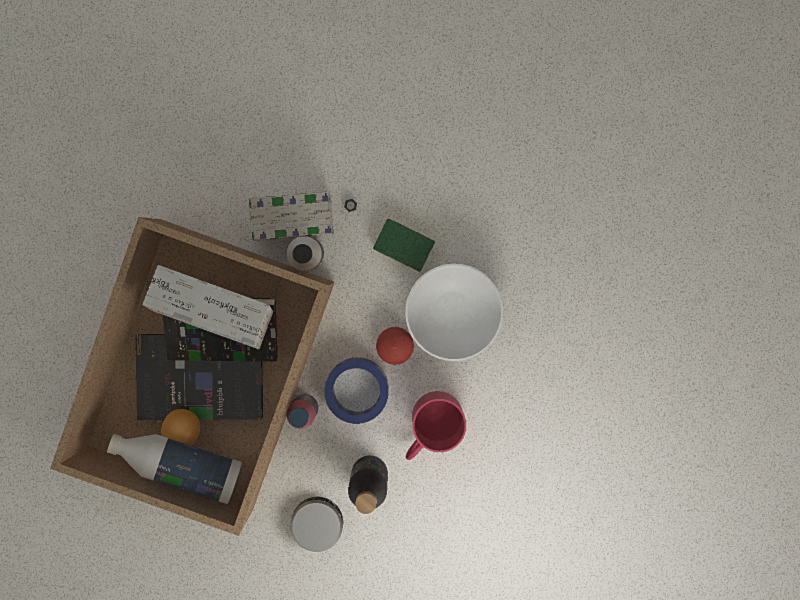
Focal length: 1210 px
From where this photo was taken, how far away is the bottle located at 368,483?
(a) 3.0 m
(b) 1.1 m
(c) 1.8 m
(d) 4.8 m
c
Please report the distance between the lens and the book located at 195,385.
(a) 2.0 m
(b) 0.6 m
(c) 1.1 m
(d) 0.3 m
a
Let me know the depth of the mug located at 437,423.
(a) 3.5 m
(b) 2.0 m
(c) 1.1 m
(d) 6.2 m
b
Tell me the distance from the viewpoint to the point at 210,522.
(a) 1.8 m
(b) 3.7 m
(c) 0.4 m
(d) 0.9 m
a
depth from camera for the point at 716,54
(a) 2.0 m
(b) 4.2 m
a
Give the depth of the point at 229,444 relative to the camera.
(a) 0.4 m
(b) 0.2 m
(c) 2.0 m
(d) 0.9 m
c
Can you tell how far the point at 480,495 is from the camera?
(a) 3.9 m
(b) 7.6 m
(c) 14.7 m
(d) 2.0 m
d
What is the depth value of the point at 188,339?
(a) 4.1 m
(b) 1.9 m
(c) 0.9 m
b
